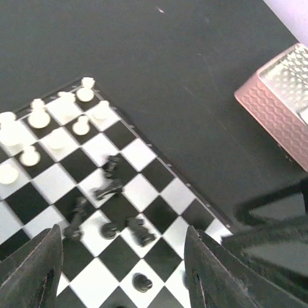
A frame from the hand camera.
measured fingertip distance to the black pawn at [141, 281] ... 15.3 cm
